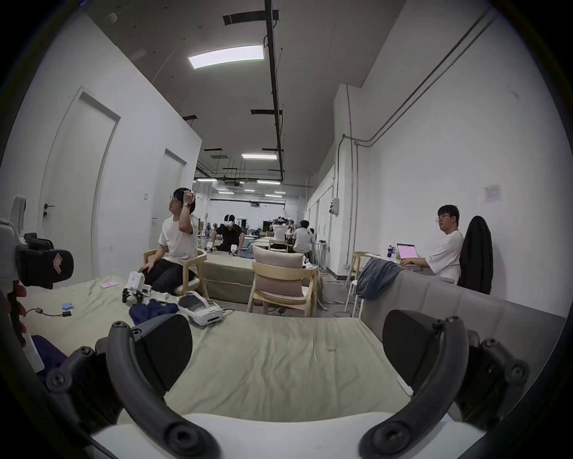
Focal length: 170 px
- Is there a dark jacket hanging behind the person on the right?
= Yes, a dark jacket is hanging behind that person.
- What is the distance between the cover at pixel (x=287, y=340) and the spot at pixel (x=304, y=379), measured point to point? In centimeters, please. Digits only.
= 26
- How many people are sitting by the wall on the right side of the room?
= There is one person sitting by the wall on the right.
- Out of the spot at pixel (x=391, y=153) and the cover at pixel (x=287, y=340), which is closer in?
= cover at pixel (x=287, y=340)
- Looking at this photo, what's the depth of the spot at pixel (x=181, y=158)? In centimeters, please. Digits only.
= 292
- In terms of depth, which comes first from the camera: the spot at pixel (x=146, y=171) or the spot at pixel (x=304, y=379)?
= spot at pixel (x=304, y=379)
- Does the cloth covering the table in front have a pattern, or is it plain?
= Plain, with a few wrinkles
